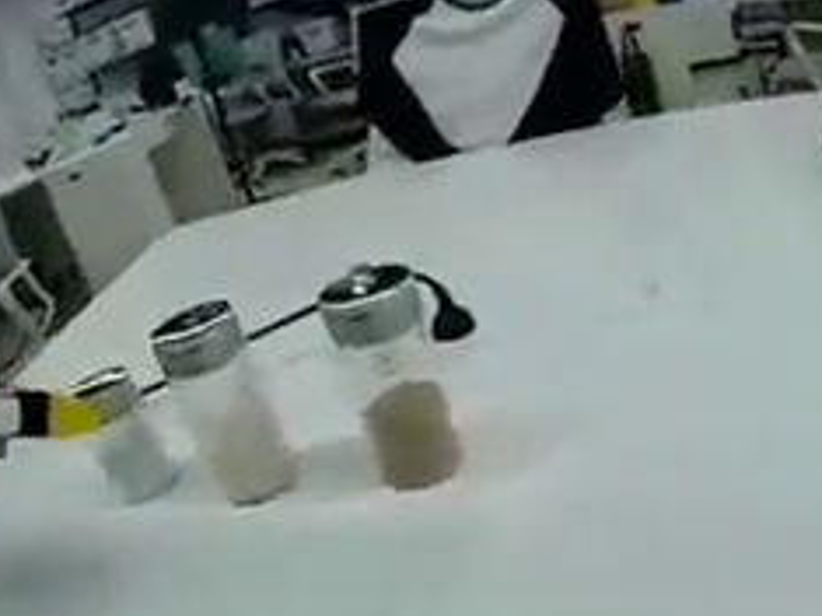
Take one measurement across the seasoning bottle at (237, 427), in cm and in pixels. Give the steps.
True size: about 12.6 cm
Opposite edges: (185, 313), (268, 495)
Apparent size = sqrt((268 - 185)^2 + (495 - 313)^2) = 200 px
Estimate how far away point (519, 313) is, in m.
0.577
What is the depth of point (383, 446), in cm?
42.8
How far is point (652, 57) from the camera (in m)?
2.436
